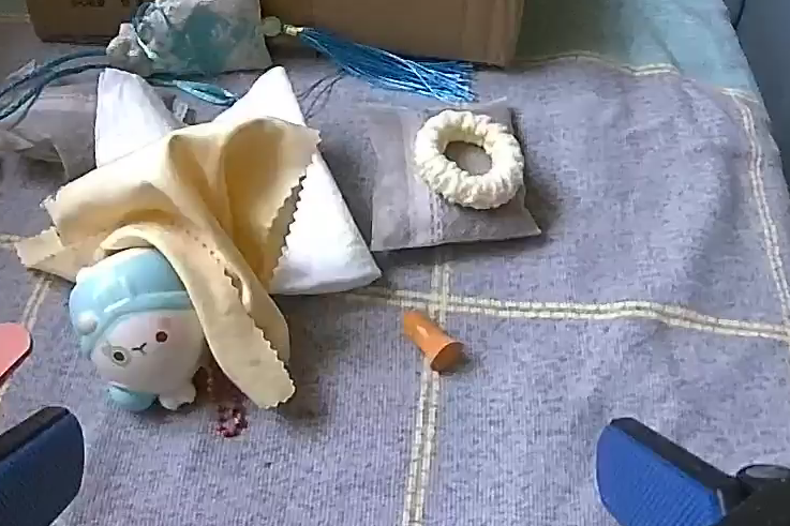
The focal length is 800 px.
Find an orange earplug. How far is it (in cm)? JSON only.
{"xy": [434, 339], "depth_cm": 27.7}
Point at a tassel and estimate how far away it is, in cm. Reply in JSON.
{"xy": [198, 36], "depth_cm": 36.2}
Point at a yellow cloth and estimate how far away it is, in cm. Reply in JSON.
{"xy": [198, 208], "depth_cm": 24.3}
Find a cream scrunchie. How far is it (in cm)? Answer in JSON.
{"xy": [468, 159], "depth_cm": 32.0}
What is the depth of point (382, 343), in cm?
28.7
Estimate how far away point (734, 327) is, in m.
0.287
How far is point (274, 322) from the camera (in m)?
0.265
